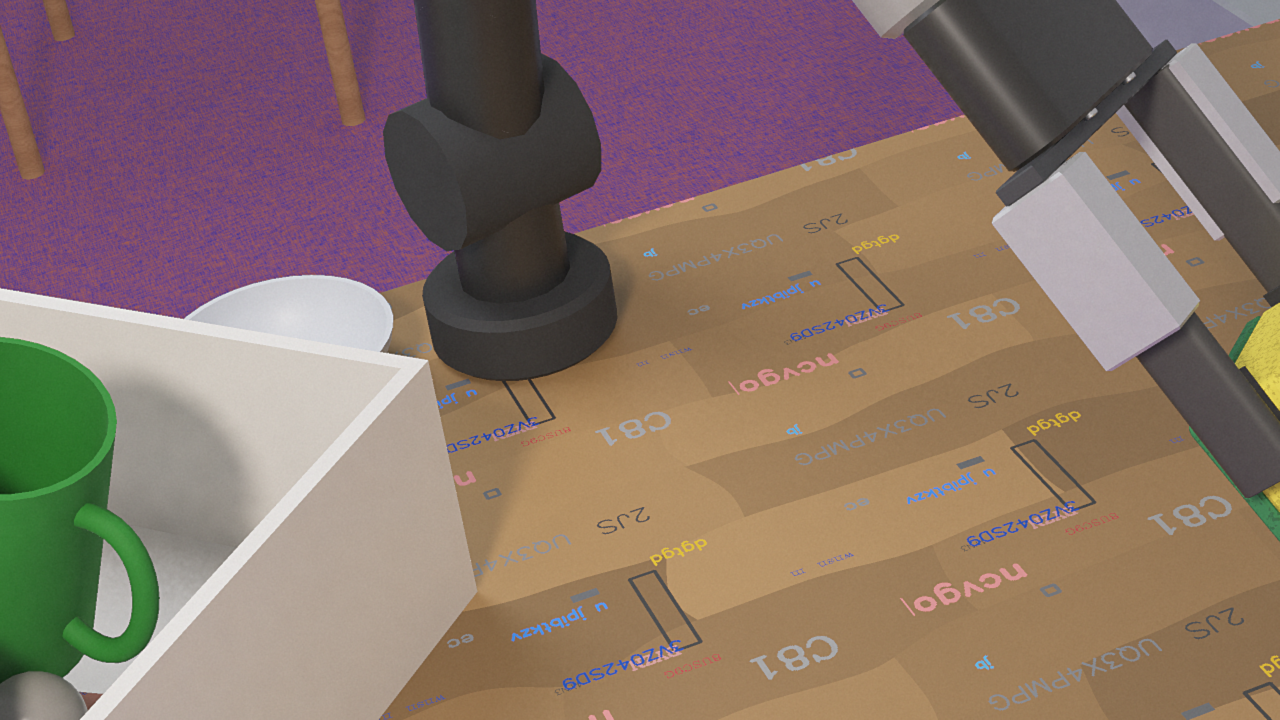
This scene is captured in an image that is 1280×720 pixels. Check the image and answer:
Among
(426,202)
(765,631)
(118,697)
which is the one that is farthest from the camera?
(426,202)

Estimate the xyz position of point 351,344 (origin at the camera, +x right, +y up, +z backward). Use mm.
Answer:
(-143, 8, -1152)

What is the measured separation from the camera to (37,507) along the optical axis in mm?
823

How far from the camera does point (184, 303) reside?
242.7 centimetres

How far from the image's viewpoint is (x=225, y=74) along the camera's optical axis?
2879mm

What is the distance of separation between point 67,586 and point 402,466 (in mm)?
139

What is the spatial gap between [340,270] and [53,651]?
1.576m

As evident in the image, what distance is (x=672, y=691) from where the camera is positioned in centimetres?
92.7

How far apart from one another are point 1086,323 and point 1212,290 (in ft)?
1.543

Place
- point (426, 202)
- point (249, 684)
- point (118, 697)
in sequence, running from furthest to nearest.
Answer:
point (426, 202) → point (249, 684) → point (118, 697)

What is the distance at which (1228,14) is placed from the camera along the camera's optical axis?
6.459 feet

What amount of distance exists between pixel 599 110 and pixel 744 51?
0.203 m

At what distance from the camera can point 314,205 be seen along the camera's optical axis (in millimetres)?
2569

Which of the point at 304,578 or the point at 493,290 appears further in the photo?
the point at 493,290

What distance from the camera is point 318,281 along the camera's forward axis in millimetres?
1160

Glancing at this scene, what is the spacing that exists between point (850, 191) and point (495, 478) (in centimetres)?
28.9

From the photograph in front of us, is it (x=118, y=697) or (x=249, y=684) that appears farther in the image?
(x=249, y=684)

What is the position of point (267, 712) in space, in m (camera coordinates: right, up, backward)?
(-0.138, -0.131, -0.861)

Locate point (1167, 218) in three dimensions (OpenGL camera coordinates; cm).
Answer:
(26.7, 7.2, -117.5)

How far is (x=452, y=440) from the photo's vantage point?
109.2 cm

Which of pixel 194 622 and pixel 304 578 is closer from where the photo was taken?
pixel 194 622

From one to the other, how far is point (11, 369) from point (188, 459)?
0.146 metres

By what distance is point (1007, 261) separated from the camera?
116.0 centimetres
